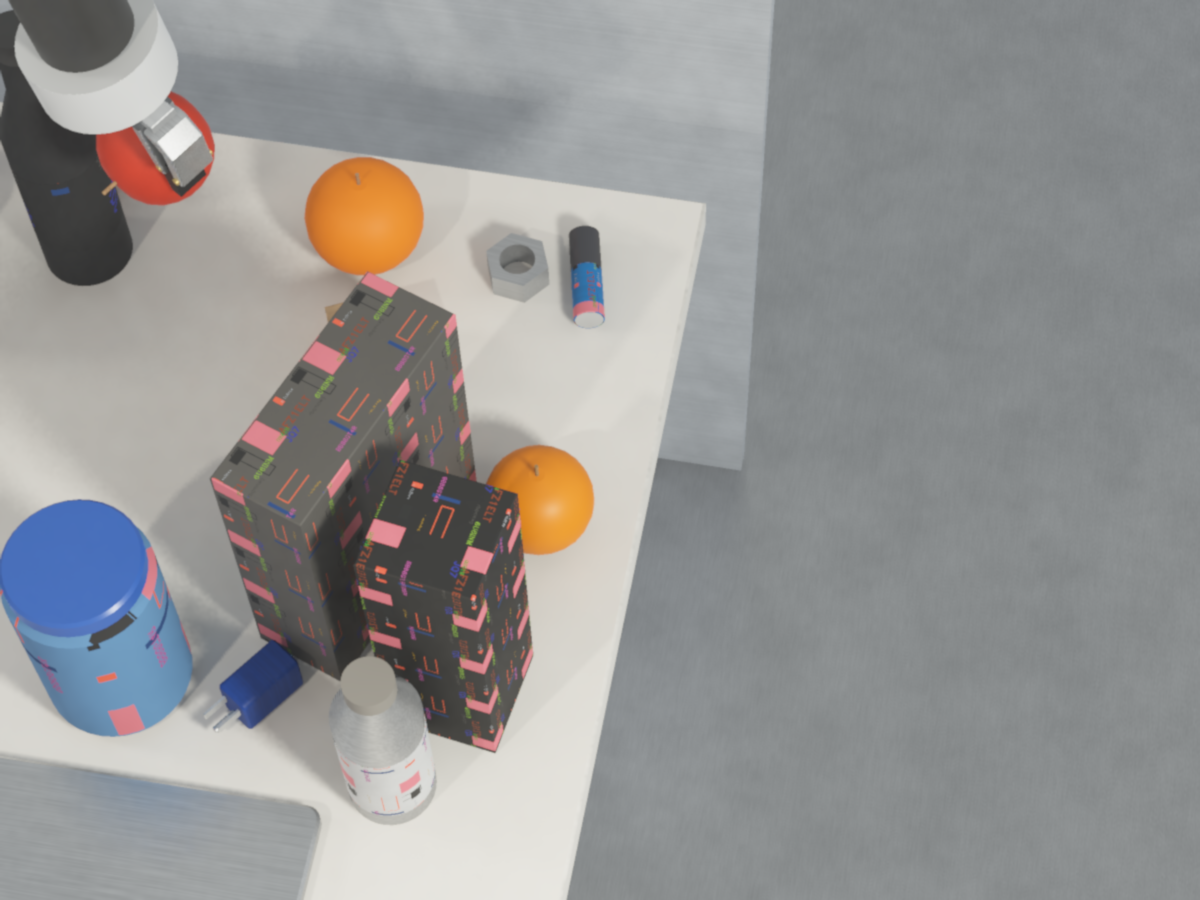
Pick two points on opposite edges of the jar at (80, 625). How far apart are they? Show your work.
True size ≈ 8.7 cm
Endpoints: (26, 652), (165, 583)
Size in pixels = √((165 − 26)² + (652 − 583)²) = 155 px
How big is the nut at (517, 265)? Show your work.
True size ≈ 4.9 cm
Endpoints: (510, 233), (525, 301)
Size in pixels = √((525 − 510)² + (301 − 233)²) = 70 px
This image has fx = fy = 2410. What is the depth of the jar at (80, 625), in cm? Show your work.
Depth = focal length × true size / size in pixels = 2410 × 8.7 / 155 = 135.3 cm
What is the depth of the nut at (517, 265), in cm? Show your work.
Depth = focal length × true size / size in pixels = 2410 × 4.9 / 70 = 168.7 cm
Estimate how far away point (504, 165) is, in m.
2.106
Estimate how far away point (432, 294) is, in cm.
162.4
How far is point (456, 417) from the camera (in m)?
1.452
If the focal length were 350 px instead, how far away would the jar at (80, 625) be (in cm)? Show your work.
Depth = focal length × true size / size in pixels = 350 × 8.7 / 155 = 19.6 cm
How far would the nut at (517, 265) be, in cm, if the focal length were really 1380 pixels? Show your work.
Depth = focal length × true size / size in pixels = 1380 × 4.9 / 70 = 96.6 cm
